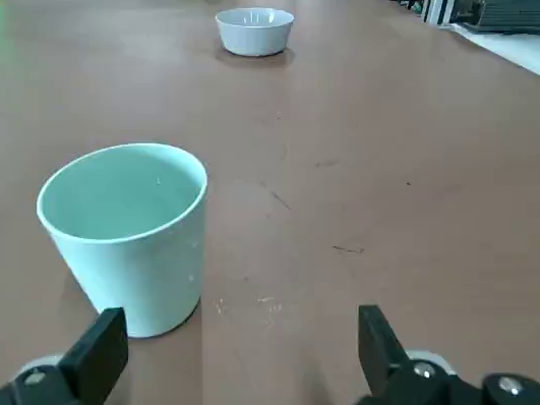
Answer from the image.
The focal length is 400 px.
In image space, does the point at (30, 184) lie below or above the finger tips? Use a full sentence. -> The point at (30, 184) appears above the finger tips in the shot.
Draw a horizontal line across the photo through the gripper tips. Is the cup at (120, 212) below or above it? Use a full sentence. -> The cup at (120, 212) appears above the gripper tips in the photo.
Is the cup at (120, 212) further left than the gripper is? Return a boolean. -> true
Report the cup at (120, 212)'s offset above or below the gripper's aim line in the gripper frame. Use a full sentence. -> In the wrist view, the vertical jog that puts the tool tip in line with the cup at (120, 212) is 2.2 centimeters up.
